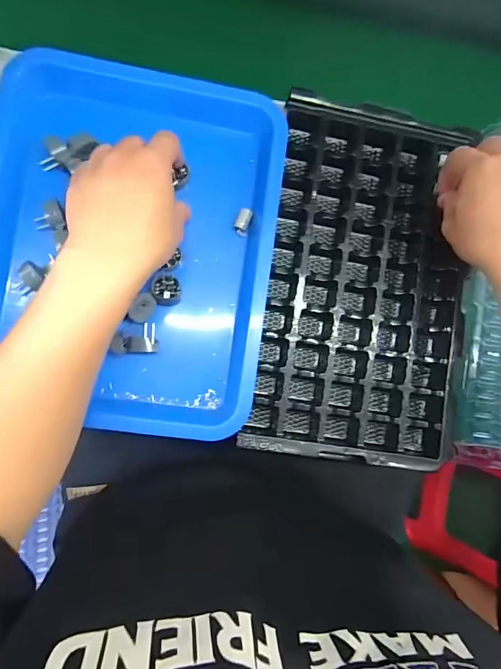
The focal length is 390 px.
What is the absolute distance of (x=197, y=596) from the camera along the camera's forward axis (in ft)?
0.94

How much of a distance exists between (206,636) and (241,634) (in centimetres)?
2.2

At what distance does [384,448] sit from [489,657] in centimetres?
16.9

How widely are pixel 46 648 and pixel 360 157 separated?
45.6cm

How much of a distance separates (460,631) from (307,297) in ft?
0.97

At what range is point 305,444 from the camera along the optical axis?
0.36 metres

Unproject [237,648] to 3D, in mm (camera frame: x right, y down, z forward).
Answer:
(-8, 186, 230)

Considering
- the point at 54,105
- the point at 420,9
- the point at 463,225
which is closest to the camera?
the point at 463,225

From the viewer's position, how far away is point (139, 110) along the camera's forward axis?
409mm

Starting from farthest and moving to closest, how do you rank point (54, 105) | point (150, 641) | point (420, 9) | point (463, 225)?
point (420, 9)
point (54, 105)
point (463, 225)
point (150, 641)

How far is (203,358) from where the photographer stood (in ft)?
1.26

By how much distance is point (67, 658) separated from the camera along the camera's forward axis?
223mm

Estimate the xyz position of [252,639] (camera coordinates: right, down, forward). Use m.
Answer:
(0.001, 0.189, 0.239)

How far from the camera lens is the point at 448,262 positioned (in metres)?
0.39

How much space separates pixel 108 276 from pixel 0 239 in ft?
0.54

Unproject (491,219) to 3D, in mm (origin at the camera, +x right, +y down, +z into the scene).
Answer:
(197, -93, 319)

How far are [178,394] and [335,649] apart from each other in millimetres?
231

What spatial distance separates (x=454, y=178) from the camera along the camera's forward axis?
35.3 cm

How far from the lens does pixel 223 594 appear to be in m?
0.29

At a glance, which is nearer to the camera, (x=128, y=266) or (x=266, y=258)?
(x=128, y=266)

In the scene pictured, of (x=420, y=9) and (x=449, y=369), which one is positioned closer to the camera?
(x=449, y=369)

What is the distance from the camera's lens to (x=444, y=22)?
6.208 ft
